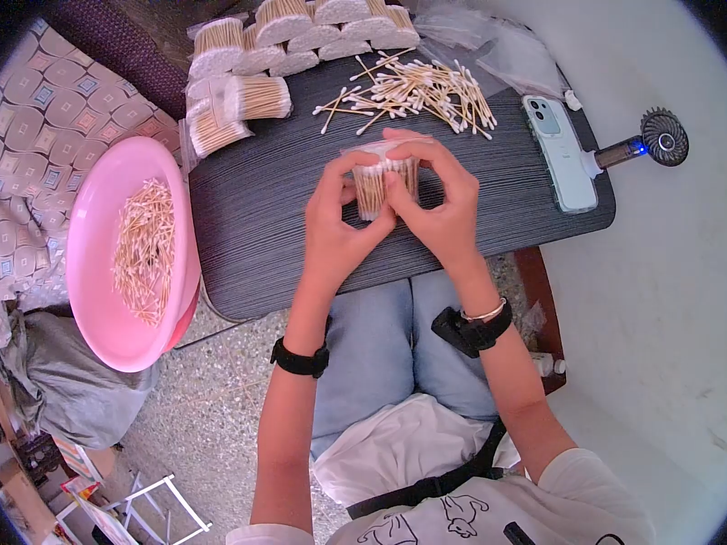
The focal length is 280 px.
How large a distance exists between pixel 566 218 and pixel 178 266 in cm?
46.9

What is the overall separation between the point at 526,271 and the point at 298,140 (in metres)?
0.726

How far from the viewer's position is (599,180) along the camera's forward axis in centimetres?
26.8

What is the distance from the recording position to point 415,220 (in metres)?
0.227

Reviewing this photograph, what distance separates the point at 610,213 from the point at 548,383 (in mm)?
580

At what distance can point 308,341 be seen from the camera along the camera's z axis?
10.50 inches

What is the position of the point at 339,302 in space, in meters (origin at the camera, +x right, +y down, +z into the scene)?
(-0.030, 0.037, 0.341)

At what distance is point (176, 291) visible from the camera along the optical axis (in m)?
0.264

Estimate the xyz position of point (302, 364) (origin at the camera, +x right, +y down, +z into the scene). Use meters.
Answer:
(-0.063, 0.094, 0.269)

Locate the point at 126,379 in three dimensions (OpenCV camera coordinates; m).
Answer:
(-0.790, 0.337, 0.615)

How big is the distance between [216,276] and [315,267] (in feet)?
0.492

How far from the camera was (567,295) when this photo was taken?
529 millimetres

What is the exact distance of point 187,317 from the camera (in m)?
0.375

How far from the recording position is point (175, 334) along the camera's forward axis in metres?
0.368

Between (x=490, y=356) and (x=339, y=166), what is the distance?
0.261 m

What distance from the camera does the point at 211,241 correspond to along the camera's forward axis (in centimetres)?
30.8

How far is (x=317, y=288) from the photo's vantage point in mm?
256
